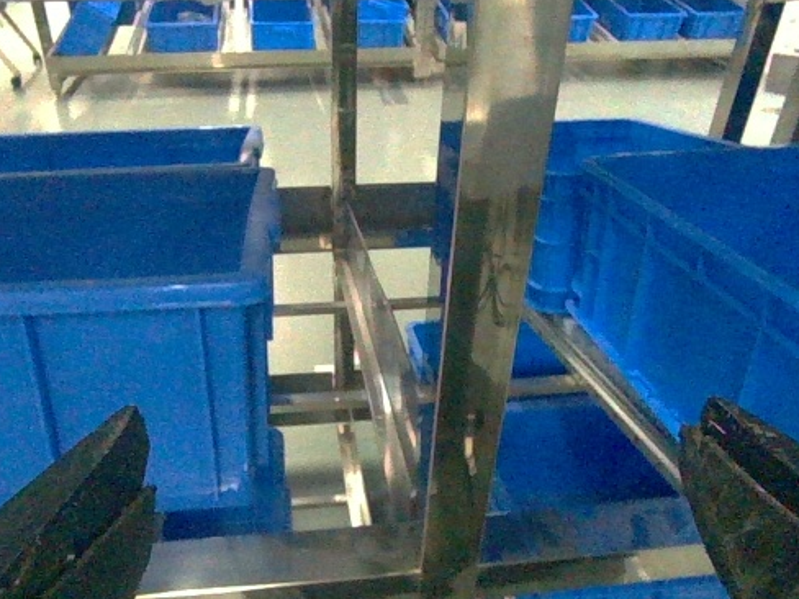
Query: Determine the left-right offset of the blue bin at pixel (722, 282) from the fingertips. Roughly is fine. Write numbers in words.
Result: Right: two hundred thirty-three millimetres.
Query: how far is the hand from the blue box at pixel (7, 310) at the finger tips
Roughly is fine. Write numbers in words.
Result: Three hundred thirty-seven millimetres.
